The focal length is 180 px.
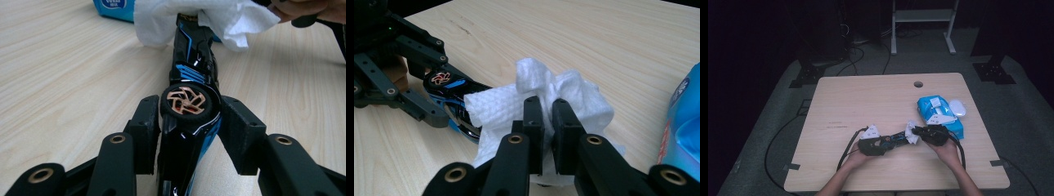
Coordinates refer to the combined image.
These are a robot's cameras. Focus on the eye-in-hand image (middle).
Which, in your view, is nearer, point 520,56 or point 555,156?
point 555,156

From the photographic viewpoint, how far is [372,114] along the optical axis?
0.224 meters

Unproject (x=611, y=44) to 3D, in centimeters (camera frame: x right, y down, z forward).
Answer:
(13.2, -8.3, 27.4)

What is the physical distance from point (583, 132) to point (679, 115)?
0.367 feet

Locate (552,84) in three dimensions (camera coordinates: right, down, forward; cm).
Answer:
(1.6, -0.8, 11.1)

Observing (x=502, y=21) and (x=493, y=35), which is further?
(x=502, y=21)

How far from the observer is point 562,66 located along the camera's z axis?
0.251 metres

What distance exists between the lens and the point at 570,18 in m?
0.343

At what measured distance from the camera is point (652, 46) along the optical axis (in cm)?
26.3

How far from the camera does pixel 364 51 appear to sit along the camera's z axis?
15.2 cm

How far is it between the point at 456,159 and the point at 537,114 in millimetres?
129

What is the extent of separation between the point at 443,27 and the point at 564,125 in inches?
15.27

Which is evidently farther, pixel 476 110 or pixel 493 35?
pixel 493 35

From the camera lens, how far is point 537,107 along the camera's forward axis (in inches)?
3.51

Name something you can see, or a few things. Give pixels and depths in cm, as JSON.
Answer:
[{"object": "crumpled white wipe", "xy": [541, 81], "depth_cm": 10.6}]

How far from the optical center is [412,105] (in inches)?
5.72

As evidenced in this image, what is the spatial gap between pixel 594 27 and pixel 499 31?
17.2 cm

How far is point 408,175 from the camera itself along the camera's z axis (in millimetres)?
167
